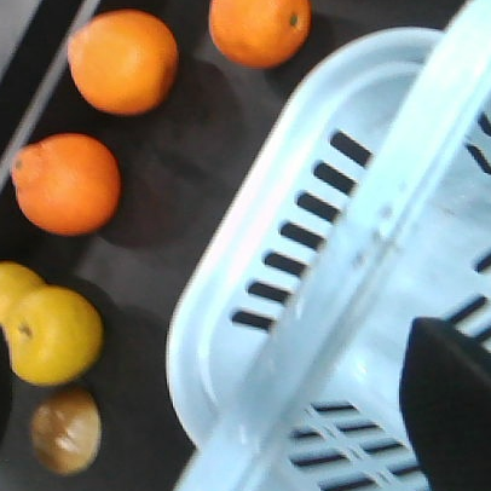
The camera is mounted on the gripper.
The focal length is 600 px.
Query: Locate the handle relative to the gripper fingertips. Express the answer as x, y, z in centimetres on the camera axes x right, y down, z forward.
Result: (5.2, -6.3, -0.3)
